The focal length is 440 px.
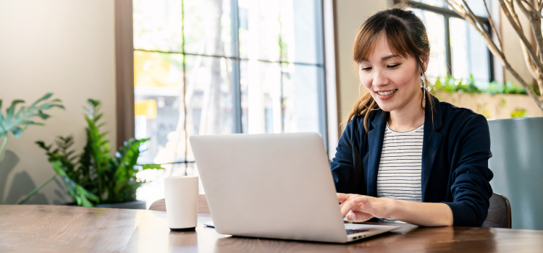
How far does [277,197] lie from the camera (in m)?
0.75

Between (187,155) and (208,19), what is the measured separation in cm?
115

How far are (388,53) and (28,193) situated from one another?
7.50 ft

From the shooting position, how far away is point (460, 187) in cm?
106

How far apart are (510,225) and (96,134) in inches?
86.2

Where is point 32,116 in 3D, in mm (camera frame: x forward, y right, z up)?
(2340, -1277, 52)

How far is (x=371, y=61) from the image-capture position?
128 centimetres

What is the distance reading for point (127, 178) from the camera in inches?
100.0

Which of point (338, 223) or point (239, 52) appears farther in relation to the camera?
point (239, 52)

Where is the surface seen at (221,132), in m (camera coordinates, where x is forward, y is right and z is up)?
(3.73, -0.43, -0.05)

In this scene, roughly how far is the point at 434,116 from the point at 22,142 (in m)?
2.33

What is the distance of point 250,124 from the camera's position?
3.89 meters

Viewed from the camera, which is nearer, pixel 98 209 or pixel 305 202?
pixel 305 202

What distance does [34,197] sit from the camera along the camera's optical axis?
2.58 metres

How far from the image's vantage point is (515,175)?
187cm

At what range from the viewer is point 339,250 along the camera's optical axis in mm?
680

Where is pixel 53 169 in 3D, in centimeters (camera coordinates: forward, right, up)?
(256, -127, -25)

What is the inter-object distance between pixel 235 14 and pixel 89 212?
9.23 ft

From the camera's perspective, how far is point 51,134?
8.79 feet

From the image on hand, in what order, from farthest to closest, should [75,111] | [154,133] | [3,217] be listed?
[154,133], [75,111], [3,217]

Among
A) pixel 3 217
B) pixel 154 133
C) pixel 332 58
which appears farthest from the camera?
pixel 332 58

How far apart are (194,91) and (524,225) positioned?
99.2 inches

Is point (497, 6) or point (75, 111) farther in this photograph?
point (497, 6)
